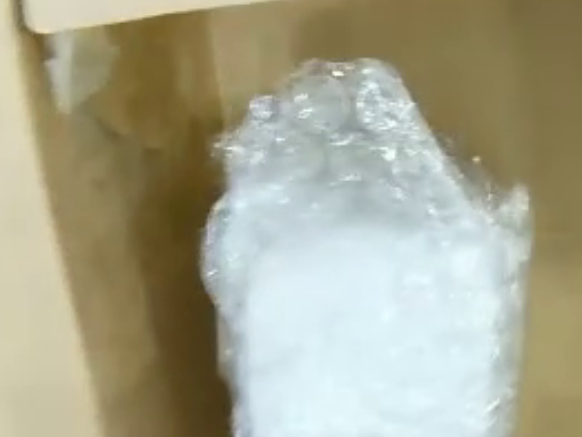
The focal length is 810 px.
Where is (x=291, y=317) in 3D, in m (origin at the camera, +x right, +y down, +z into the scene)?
(0.000, 0.018, 0.145)

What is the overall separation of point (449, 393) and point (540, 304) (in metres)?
0.08

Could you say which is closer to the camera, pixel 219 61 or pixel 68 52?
pixel 68 52

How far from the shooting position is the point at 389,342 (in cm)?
14.4

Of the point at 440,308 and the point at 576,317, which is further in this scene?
the point at 576,317

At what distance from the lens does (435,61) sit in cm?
20.3

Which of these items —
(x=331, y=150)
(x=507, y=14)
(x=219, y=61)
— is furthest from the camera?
(x=219, y=61)

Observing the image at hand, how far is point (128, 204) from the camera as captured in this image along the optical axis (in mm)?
169

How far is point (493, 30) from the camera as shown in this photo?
0.646 ft

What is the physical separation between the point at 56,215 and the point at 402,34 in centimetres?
10.2

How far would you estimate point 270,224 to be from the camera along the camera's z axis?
137 mm

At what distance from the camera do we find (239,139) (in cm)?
13.3

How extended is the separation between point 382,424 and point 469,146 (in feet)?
0.29

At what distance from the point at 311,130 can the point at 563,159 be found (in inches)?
3.91

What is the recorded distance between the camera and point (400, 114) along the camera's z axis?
0.13 meters

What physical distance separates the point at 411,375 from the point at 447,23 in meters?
0.10

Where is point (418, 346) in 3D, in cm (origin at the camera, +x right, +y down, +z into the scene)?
(2.3, 2.3, 14.4)

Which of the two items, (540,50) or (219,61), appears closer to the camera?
(540,50)

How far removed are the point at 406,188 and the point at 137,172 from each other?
66 millimetres

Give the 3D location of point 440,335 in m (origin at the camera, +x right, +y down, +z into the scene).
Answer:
(0.027, 0.021, 0.142)

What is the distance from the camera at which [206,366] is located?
195mm

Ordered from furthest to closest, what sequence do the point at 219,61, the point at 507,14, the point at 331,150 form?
1. the point at 219,61
2. the point at 507,14
3. the point at 331,150

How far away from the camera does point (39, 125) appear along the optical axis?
0.14 m
